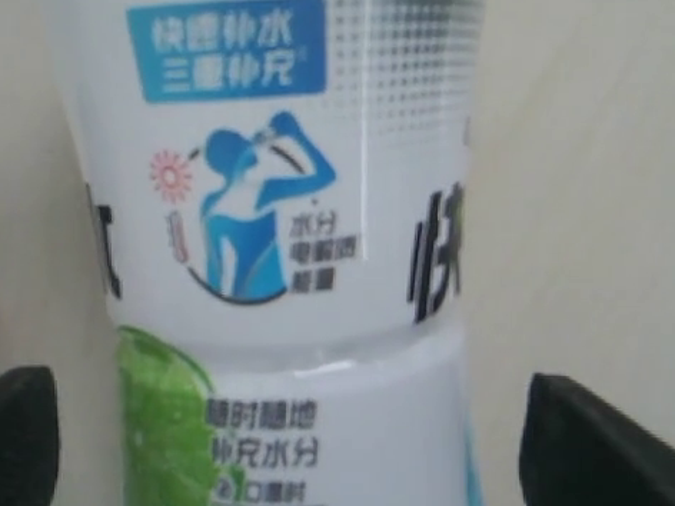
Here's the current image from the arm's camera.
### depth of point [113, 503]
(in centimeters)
About 16.5 centimeters from the camera.

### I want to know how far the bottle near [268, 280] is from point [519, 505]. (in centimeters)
Approximately 11.3 centimeters.

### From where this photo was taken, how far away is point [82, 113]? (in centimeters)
About 9.3 centimeters from the camera.

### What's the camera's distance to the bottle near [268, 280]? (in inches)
I'd estimate 3.5 inches.

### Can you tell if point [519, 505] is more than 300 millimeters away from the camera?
no

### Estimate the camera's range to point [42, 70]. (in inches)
5.6 inches.

